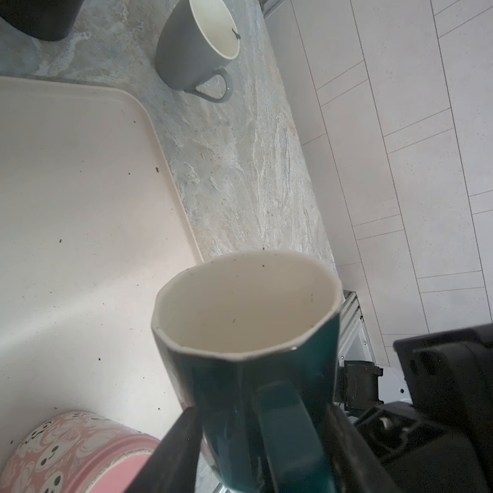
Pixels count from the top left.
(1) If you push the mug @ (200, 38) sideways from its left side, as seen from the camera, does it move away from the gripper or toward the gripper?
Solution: toward the gripper
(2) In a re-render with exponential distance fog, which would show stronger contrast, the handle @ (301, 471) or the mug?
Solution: the handle
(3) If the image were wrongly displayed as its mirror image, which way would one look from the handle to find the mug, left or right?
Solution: right
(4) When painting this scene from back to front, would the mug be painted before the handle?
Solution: yes
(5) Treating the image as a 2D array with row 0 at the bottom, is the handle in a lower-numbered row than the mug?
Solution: yes
